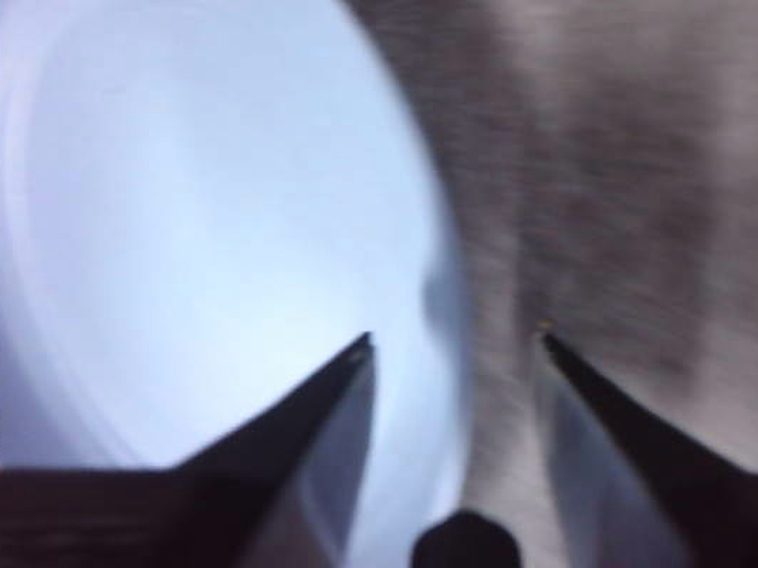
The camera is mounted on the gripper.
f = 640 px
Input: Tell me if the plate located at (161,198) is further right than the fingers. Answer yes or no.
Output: No
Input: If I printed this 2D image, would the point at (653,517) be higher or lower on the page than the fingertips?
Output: Lower
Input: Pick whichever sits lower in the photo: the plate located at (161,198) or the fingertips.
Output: The fingertips
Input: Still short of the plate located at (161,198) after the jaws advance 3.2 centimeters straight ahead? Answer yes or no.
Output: Yes
